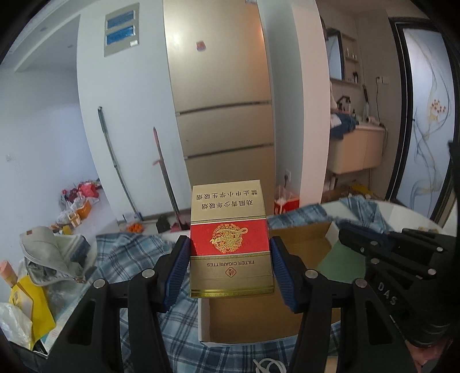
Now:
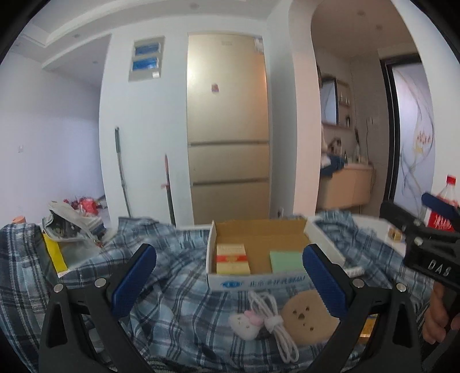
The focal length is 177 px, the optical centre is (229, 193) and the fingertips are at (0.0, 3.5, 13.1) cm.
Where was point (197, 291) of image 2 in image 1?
[193, 344]
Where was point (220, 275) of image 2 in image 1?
[216, 344]
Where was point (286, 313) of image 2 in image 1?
out of view
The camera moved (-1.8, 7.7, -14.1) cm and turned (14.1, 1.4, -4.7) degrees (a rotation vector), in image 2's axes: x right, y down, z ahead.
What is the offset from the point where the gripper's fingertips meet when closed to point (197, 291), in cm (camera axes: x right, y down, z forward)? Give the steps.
Same point in image 1: (193, 344)
Lens distortion: too large to triangulate
Estimated depth ~ 25.5 cm
Right of the camera ~ -5.3 cm
Down from the camera ~ 16.0 cm
From the fingertips = (right, down, depth) - fingertips = (-5.3, 16.0, 25.5) - (0.0, 3.5, 13.1) = (-5.3, 12.5, 12.4) cm
Between the fingers? no
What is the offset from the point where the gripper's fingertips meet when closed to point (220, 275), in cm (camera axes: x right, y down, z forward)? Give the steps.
Same point in image 1: (216, 344)
Lens distortion: too large to triangulate
Estimated depth ~ 24.3 cm
Right of the camera ~ -1.4 cm
Down from the camera ~ 12.1 cm
From the fingertips = (right, down, depth) - fingertips = (-1.4, 12.1, 24.3) - (0.0, 3.5, 13.1) = (-1.4, 8.6, 11.2) cm
Between the fingers? no
